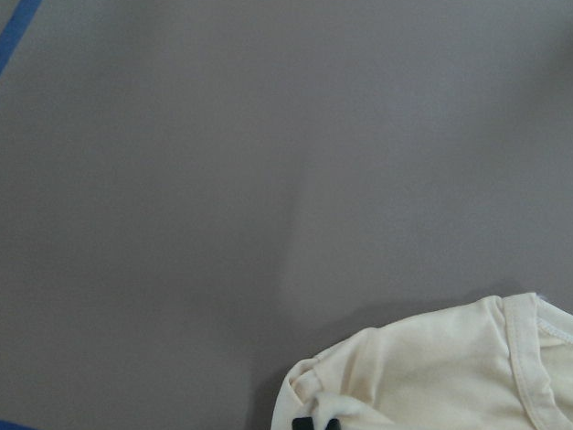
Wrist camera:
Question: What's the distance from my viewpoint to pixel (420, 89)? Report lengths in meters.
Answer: Its depth is about 0.264 metres.

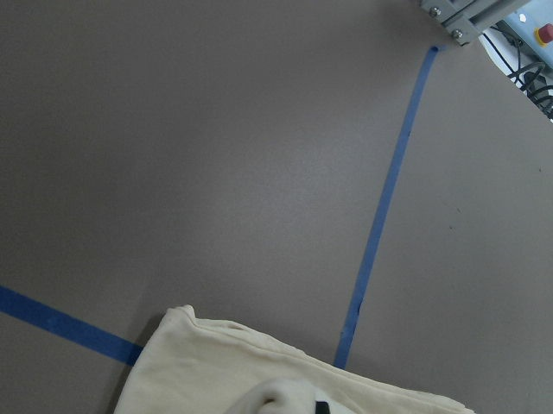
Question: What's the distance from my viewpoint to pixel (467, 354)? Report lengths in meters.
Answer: Its depth is about 0.323 metres.

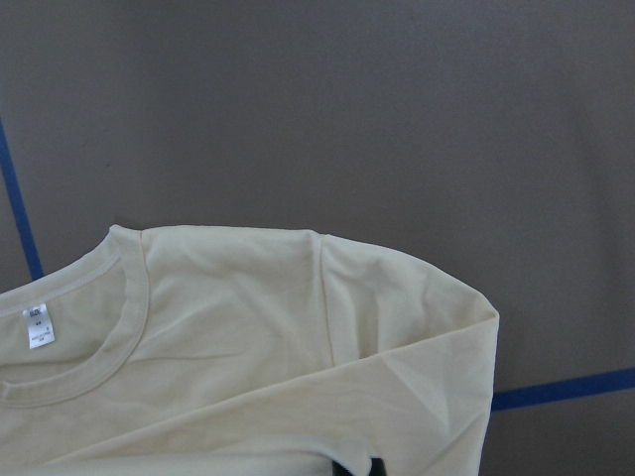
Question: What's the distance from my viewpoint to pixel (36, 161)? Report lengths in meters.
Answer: Its depth is about 0.298 metres.

